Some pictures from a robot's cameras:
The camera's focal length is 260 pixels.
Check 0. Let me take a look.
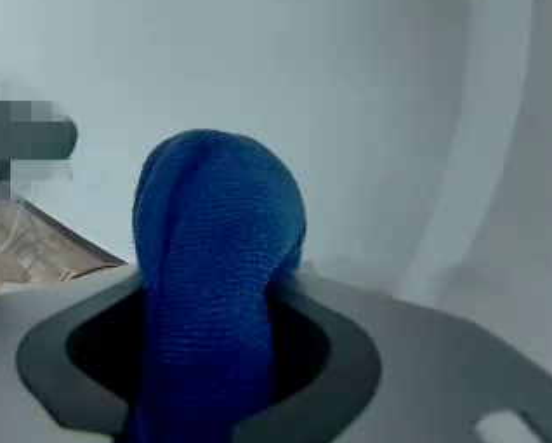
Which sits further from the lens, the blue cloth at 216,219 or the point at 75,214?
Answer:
The point at 75,214, by depth.
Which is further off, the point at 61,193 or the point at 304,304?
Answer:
Farther: the point at 61,193
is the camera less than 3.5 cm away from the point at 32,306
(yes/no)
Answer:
no
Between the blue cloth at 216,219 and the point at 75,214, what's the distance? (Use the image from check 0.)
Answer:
85.3 cm or so.
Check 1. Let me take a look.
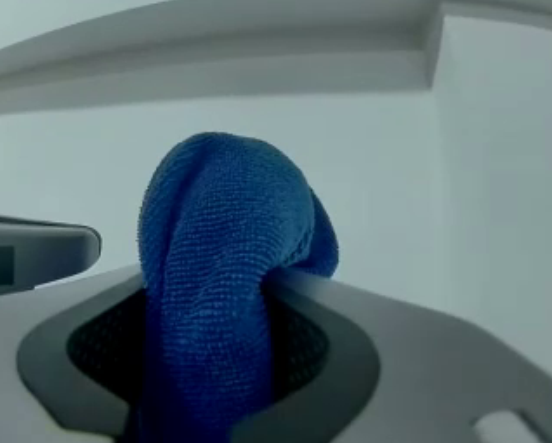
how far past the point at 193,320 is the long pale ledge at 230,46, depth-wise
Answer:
That's about 44.6 cm.
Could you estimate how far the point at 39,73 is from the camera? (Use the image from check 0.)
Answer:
It's 40.5 cm away.
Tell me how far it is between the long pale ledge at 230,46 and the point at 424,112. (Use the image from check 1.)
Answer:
The distance is about 48.1 cm.
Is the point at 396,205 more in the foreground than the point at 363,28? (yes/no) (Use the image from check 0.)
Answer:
no
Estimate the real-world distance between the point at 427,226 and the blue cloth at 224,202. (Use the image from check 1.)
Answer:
Estimated: 58.2 cm.
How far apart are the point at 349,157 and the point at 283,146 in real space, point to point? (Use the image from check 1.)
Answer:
Somewhere around 14.2 cm.
